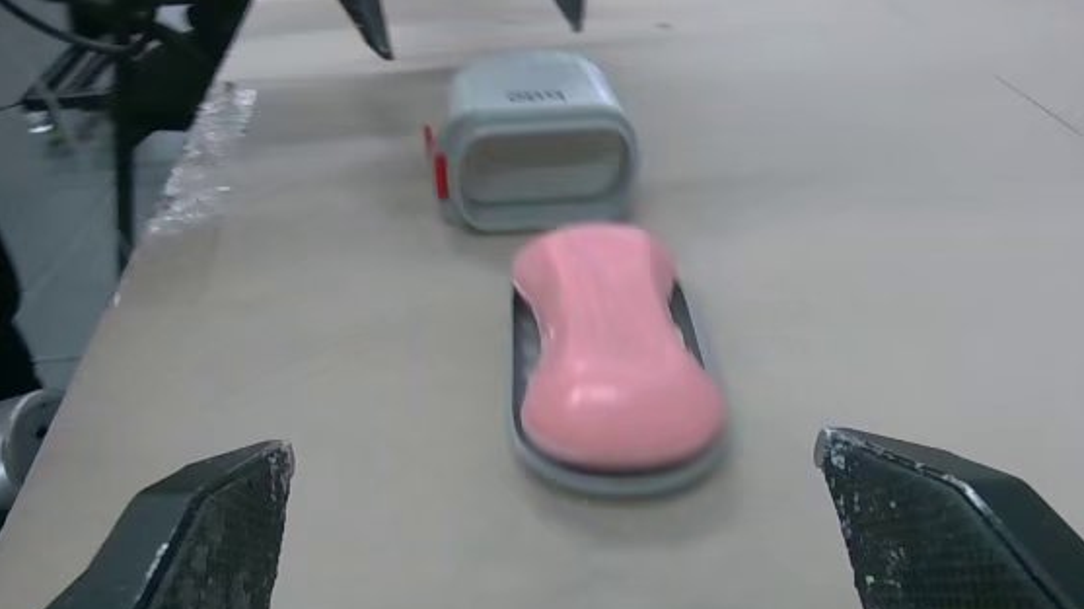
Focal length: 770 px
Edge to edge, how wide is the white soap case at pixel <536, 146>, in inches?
about 2.8 in

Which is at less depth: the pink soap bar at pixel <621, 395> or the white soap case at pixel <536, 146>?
the pink soap bar

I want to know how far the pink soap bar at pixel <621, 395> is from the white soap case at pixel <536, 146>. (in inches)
about 4.6 in

